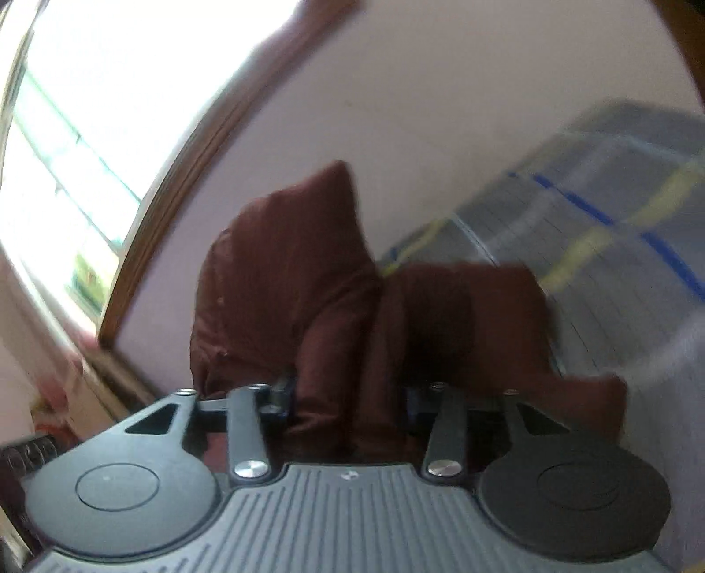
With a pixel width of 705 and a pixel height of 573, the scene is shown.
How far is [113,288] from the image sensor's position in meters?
0.702

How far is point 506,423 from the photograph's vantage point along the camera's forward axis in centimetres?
7.1

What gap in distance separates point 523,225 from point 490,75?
0.848 feet

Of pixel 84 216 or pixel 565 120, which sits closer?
pixel 565 120

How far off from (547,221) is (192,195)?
0.560m

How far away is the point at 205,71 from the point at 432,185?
450 mm

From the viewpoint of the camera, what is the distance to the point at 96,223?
72.3 centimetres

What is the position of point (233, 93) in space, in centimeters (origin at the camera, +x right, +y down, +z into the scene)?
(-19.3, -31.9, 41.8)

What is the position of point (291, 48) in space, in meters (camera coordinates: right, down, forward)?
(-0.095, -0.358, 0.368)

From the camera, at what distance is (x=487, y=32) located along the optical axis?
1.014 feet

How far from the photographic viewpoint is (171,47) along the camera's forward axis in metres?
0.421

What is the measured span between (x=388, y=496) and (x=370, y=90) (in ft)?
1.546

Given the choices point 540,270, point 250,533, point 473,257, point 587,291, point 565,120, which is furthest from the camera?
point 565,120

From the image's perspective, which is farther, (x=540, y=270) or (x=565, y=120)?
(x=565, y=120)

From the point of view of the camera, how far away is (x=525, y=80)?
337mm

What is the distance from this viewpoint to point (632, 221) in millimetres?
150

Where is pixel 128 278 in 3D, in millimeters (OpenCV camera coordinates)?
(-567, -48, 674)

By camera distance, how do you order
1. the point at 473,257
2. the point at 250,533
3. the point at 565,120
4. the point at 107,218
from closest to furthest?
the point at 250,533, the point at 473,257, the point at 565,120, the point at 107,218

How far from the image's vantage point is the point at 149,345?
80.1cm

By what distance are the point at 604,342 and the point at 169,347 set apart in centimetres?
91.7

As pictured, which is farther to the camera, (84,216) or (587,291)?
(84,216)

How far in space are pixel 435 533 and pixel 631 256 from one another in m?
0.182

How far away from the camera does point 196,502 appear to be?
45mm
